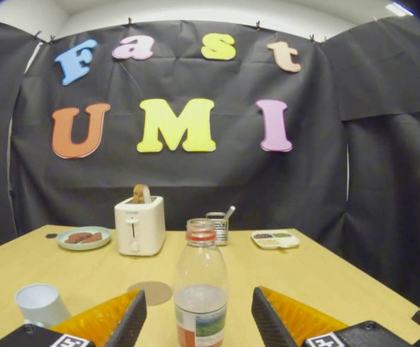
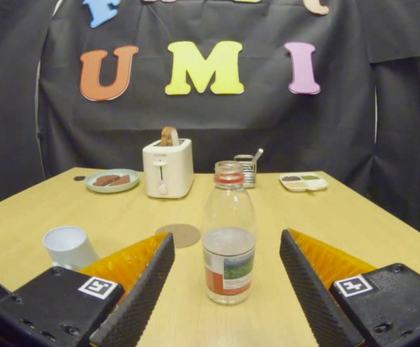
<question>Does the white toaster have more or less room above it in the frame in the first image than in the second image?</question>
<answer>more</answer>
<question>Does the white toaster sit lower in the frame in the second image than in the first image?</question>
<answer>no</answer>
